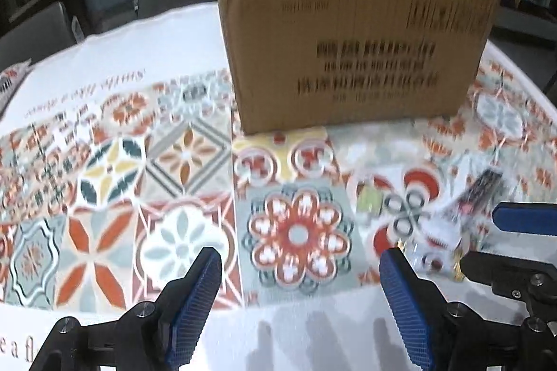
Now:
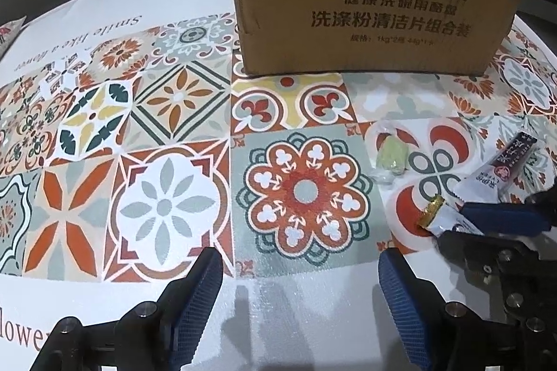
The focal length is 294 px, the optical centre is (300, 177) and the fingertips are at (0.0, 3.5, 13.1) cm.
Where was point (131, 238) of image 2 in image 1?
[155, 277]
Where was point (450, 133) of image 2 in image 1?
[422, 175]
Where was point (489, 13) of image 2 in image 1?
[454, 62]
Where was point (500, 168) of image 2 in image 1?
[463, 205]
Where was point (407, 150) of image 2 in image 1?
[382, 195]
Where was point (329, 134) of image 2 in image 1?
[316, 185]
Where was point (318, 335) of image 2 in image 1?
[314, 351]
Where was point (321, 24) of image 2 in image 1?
[305, 90]
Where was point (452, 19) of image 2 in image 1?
[421, 73]
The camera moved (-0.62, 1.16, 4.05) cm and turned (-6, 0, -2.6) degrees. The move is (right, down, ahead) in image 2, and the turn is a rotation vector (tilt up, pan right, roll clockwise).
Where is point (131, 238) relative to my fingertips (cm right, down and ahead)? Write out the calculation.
Same point in image 1: (155, 277)
Lens distortion: significant, but it mostly cancels in the depth
Without the rotation = (155, 277) rotated by (6, 0, 2.6) degrees = (155, 237)
Parallax in x = 155 - 131 = 24 px
Pixels from centre = 155 - 300 = -145 px
Depth = (focal length · move right - pixels from centre · move ahead) / parallax = (294 · (-0.62) - (-145) · 4.05) / 24 = (-182.28 - (-587.25)) / 24 = 404.97 / 24 = 16.9 cm
Right of the camera ≈ -11.3 cm
Down from the camera ≈ 4.1 cm
From the fingertips = (right, down, depth) - fingertips = (-11.3, 4.1, 16.9) - (0.0, 3.5, 13.1) = (-11.3, 0.6, 3.8) cm
Is that point where the fingertips would close? no
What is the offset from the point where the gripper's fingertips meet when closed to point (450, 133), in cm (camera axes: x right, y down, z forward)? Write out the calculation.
Same point in image 1: (422, 175)
Lens distortion: too large to triangulate
Depth ≈ 20.3 cm
Right of the camera ≈ 11.6 cm
Down from the camera ≈ -3.4 cm
From the fingertips = (right, down, depth) - fingertips = (11.6, -3.4, 20.3) - (0.0, 3.5, 13.1) = (11.6, -6.9, 7.2) cm
Is that point where the fingertips would close? no
